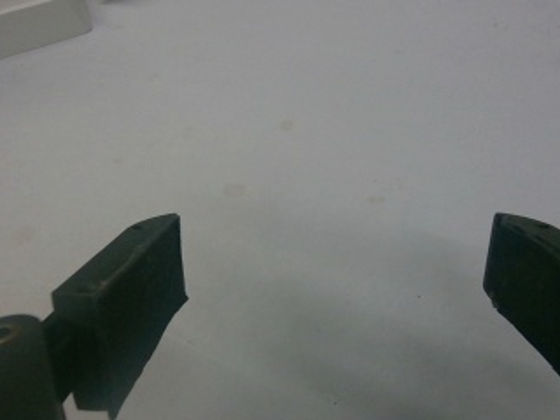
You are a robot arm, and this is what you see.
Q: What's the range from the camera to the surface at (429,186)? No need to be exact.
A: Around 0.15 metres.
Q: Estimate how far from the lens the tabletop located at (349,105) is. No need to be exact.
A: Estimated at 0.19 metres.
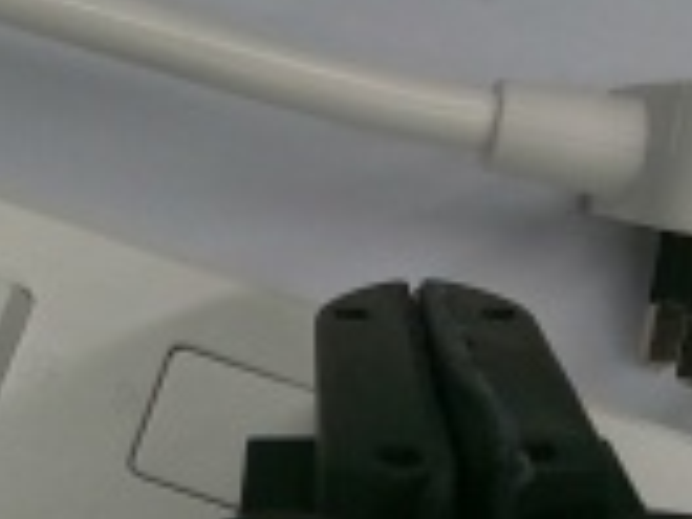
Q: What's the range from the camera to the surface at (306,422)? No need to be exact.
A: Around 0.11 metres.
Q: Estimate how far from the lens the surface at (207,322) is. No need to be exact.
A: Estimated at 0.12 metres.
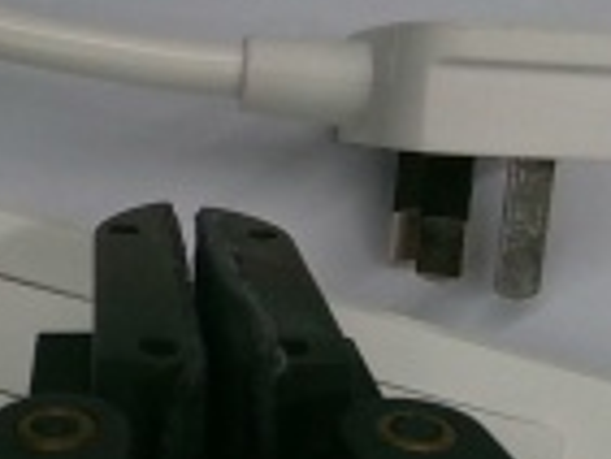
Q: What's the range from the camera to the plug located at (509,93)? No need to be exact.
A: Around 0.12 metres.
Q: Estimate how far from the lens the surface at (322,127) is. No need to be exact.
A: Estimated at 0.15 metres.
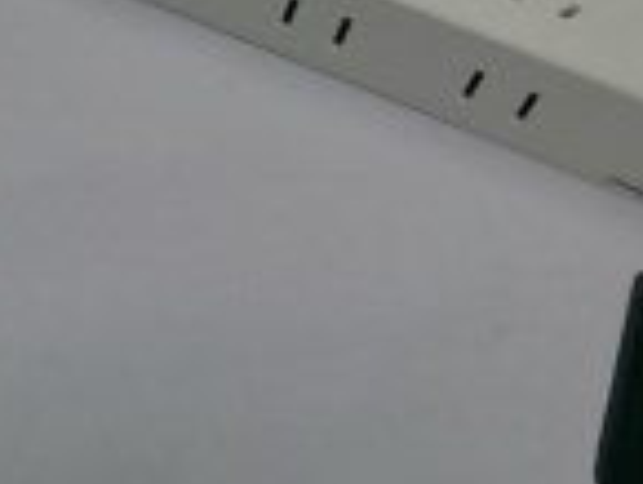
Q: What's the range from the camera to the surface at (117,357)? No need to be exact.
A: Around 0.17 metres.
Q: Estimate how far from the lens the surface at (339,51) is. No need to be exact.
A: Estimated at 0.23 metres.
